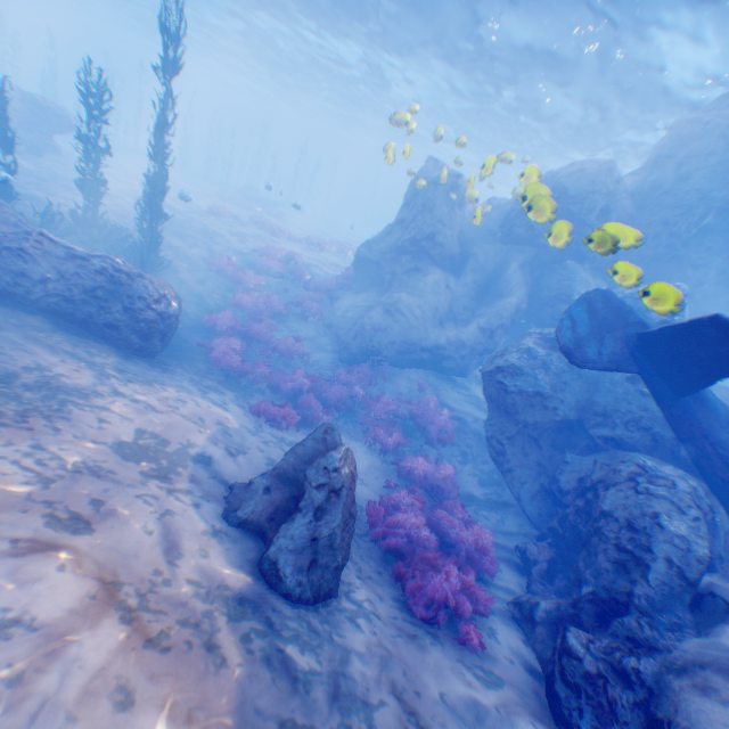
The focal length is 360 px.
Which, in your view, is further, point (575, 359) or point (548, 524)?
point (548, 524)

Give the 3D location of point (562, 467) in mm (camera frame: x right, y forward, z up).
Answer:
(5113, 9430, -2667)

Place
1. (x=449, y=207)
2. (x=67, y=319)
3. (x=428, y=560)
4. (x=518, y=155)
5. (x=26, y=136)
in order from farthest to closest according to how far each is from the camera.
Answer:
(x=518, y=155), (x=26, y=136), (x=449, y=207), (x=67, y=319), (x=428, y=560)

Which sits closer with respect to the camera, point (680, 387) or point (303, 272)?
point (680, 387)

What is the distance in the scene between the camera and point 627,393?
9.75 meters

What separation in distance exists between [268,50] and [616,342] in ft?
128

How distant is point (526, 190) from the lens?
22.6 ft

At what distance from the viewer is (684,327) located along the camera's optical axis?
644cm

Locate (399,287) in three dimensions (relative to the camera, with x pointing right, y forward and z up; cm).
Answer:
(145, 1520, 321)

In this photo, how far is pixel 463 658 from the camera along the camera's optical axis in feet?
16.6

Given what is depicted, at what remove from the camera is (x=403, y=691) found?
4.02 meters

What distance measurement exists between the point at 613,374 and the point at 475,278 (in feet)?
24.2

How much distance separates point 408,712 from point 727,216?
19.7 m

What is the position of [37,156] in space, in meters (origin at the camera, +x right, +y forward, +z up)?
(-18.98, 21.12, 12.05)

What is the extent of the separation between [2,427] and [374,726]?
551 cm

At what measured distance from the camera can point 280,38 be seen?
91.7ft

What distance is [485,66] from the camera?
20.0m

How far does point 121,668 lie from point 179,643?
50cm

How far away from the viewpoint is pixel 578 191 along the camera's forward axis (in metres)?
13.6

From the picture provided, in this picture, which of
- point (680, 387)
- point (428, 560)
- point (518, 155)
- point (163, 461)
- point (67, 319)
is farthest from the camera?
point (518, 155)

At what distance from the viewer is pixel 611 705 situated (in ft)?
14.3

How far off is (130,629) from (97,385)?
202 inches

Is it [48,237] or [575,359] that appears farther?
[48,237]
